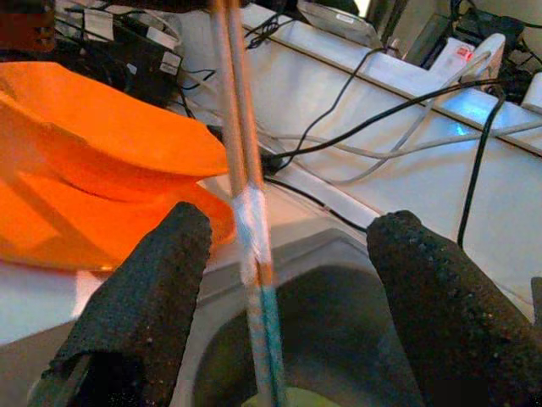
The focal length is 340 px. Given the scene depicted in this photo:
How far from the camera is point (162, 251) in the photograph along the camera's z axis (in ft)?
0.241

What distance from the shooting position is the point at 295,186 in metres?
0.564

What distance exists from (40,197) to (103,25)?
486mm

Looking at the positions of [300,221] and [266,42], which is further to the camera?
[266,42]

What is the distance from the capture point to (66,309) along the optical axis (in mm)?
174

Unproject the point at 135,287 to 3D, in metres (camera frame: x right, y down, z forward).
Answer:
(-0.026, 0.017, 0.064)

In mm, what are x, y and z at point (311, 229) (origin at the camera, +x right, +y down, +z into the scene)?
(53, 39, 448)

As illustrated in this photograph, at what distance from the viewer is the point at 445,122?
462mm

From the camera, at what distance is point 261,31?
571 mm

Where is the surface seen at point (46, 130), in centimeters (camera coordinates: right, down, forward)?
(-13.5, -4.2, 20.3)

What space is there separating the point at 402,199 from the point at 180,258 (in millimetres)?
474

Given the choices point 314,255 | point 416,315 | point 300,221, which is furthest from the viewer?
point 300,221

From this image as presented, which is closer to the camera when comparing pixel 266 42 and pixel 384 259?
pixel 384 259

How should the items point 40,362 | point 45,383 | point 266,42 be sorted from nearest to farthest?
point 45,383 < point 40,362 < point 266,42

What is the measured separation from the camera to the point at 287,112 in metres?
0.583

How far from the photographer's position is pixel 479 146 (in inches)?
14.88

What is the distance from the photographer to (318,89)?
0.552 m

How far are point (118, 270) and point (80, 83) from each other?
327 millimetres

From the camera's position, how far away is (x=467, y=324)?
0.062m

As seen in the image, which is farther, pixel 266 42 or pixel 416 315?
pixel 266 42

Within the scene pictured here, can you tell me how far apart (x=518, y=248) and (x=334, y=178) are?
0.263 metres

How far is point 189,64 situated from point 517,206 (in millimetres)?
616

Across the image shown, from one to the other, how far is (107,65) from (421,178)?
0.544m
